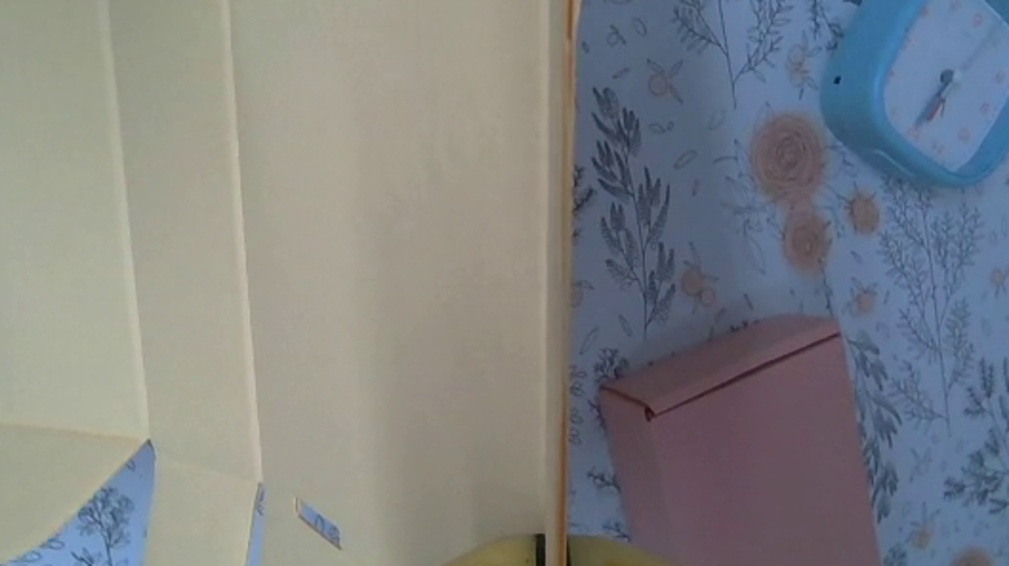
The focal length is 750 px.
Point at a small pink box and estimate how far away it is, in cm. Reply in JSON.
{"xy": [733, 435], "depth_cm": 30.9}
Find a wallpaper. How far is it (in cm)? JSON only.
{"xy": [987, 302], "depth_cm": 41.8}
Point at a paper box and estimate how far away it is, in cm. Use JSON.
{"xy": [250, 79], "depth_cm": 15.2}
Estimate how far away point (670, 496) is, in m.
0.300
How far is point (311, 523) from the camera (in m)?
0.158
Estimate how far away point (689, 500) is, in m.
0.304
